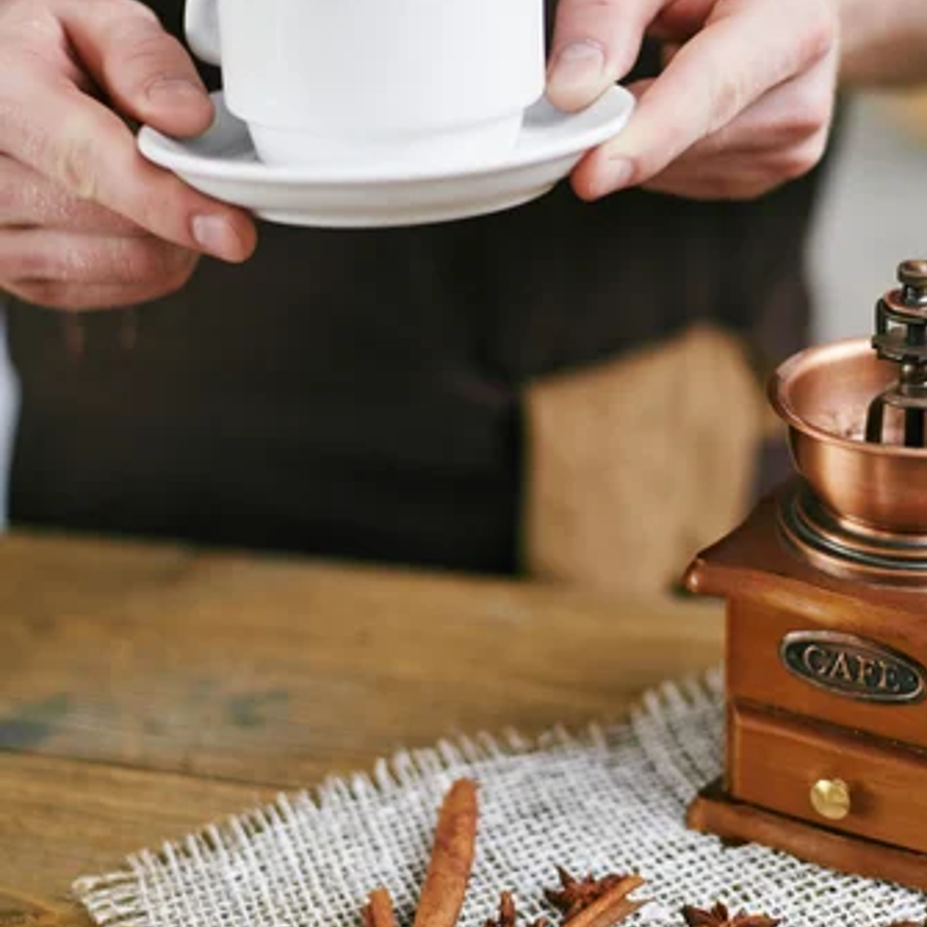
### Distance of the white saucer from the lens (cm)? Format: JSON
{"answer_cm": 79.2}

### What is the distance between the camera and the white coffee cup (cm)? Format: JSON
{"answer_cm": 80.0}

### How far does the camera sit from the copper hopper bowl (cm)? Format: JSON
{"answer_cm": 84.7}

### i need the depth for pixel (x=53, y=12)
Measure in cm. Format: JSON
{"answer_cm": 93.5}

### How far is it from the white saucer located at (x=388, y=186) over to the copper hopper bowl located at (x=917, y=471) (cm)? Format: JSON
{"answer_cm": 18.4}

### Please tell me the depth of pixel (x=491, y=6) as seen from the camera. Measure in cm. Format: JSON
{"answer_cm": 81.1}

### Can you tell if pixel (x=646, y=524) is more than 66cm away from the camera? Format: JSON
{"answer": true}

